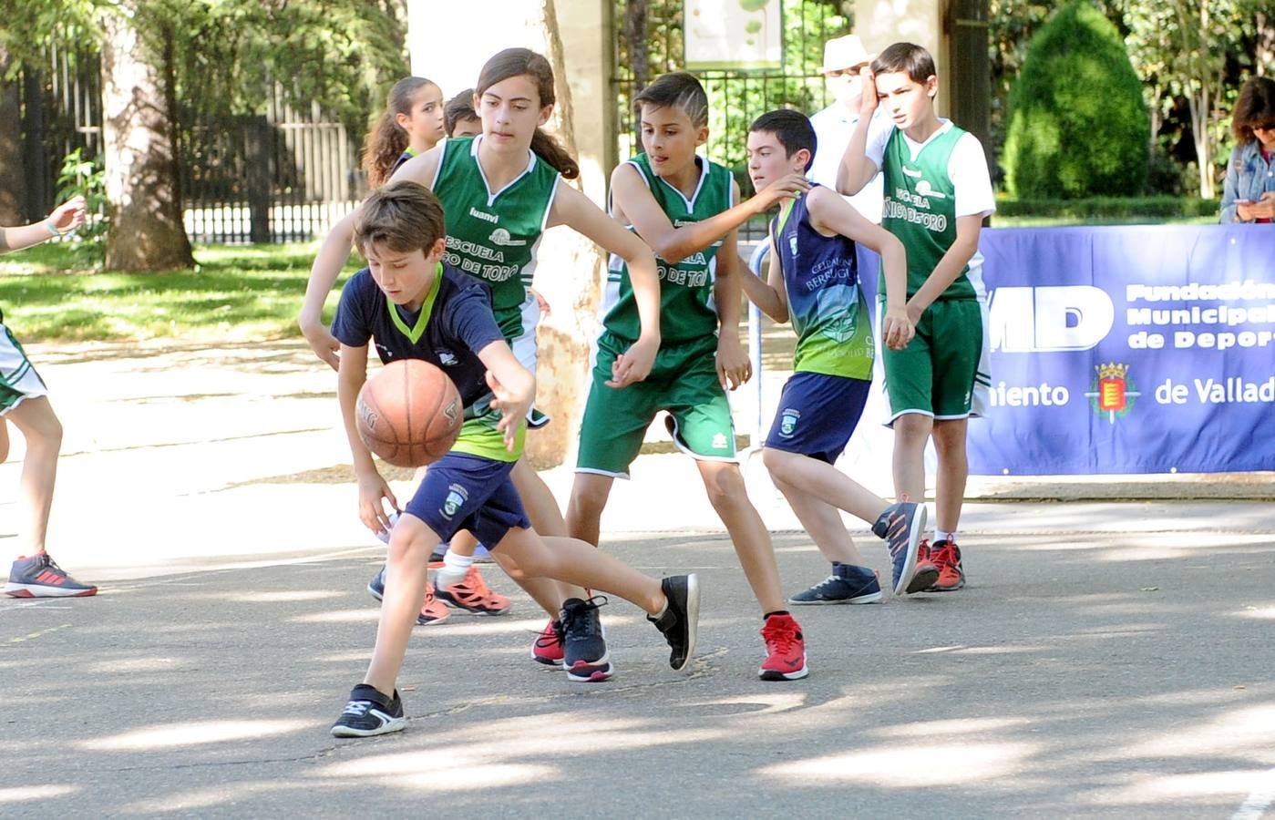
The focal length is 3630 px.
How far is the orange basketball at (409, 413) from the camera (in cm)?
982.1
